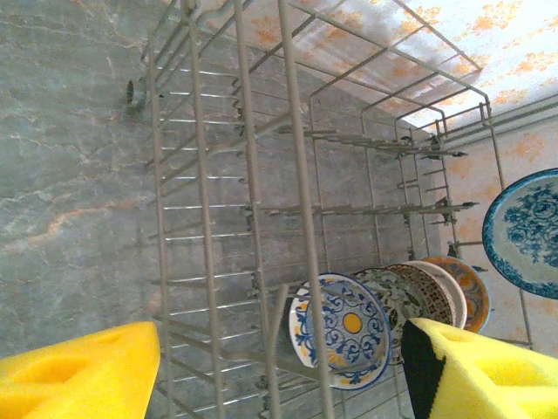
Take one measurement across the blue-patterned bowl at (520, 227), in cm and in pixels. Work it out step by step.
Actual size ≈ 10.5 cm
Opposite edges: (520, 180), (520, 287)
Apparent size = 287 − 180 = 107 px
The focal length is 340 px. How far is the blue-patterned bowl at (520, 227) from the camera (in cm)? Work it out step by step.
Depth = focal length × actual size / apparent size = 340 × 10.5 / 107 = 33.4 cm
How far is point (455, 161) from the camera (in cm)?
74.5
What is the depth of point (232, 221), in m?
0.404
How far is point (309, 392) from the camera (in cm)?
42.6
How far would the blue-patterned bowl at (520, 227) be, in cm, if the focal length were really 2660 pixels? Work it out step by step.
Depth = focal length × actual size / apparent size = 2660 × 10.5 / 107 = 261.0 cm
